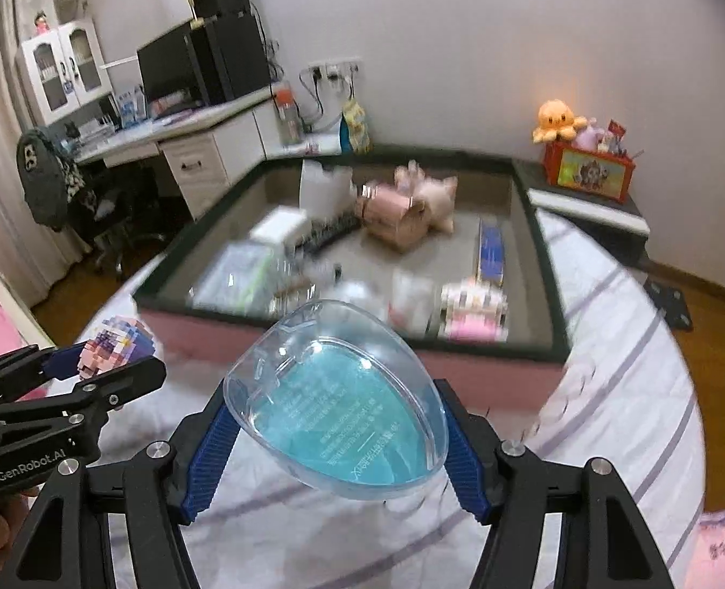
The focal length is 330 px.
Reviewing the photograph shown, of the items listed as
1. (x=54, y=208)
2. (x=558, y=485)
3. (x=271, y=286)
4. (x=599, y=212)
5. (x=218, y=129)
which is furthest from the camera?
(x=54, y=208)

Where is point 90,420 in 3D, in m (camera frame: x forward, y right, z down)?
(0.089, -0.103, 0.049)

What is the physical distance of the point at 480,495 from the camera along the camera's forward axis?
6.4 centimetres

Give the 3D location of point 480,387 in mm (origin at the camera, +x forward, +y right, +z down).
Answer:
(162, 62, 48)

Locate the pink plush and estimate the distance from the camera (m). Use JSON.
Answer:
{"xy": [426, 195], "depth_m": 0.283}

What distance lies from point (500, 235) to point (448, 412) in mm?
211

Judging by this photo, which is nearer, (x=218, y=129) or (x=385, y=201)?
(x=385, y=201)

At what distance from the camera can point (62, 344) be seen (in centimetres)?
122.8

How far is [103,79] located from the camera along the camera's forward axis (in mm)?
1389

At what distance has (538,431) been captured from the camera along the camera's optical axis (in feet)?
0.524

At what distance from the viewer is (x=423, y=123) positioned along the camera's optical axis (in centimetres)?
120.4

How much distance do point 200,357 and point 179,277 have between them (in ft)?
0.241

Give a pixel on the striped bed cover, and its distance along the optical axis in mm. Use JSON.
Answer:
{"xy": [609, 405], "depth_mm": 159}

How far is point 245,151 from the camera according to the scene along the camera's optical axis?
1.135 metres

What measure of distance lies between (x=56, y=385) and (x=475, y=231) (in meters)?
0.429

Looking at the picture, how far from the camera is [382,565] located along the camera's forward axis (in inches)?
4.76

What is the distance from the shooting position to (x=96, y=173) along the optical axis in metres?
1.303

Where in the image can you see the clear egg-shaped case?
(340, 405)

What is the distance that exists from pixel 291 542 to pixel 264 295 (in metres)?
0.159

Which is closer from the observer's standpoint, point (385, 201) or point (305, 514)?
point (305, 514)
